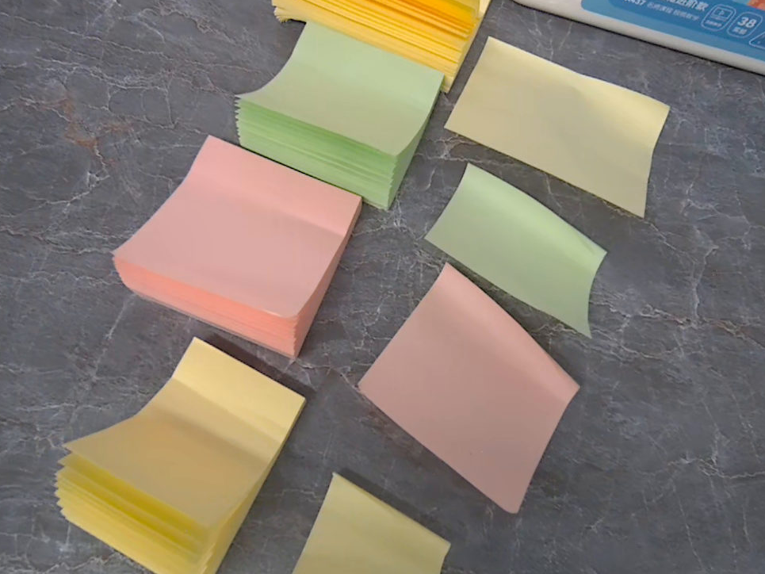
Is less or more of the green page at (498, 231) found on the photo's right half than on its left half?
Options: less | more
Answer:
more
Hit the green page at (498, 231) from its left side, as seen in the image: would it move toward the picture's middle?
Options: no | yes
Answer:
no
